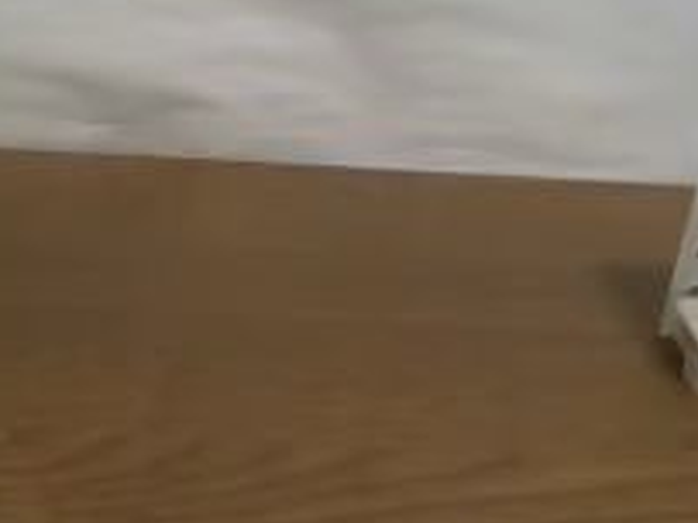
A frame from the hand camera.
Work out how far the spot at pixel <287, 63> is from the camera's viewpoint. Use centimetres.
62.0 cm.

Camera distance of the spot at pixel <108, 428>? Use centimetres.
The camera is 41.0 cm from the spot at pixel <108, 428>.

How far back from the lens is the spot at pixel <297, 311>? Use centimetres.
Somewhere near 50.0 cm.

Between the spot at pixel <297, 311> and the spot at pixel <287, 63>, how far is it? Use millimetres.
Around 179 mm, point to point.

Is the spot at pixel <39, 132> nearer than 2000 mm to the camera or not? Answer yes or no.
yes

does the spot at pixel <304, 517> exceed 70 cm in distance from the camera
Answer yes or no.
no

